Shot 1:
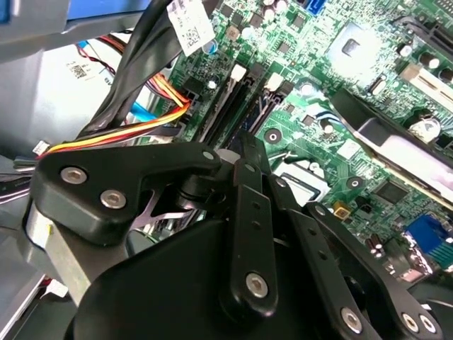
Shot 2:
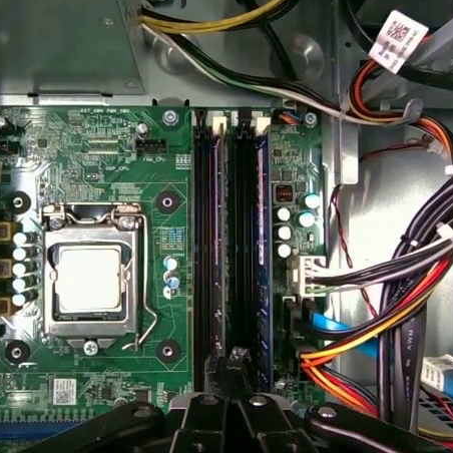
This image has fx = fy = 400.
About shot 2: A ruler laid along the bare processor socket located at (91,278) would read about 0.068 m.
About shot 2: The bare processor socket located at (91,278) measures 0.048 m across.
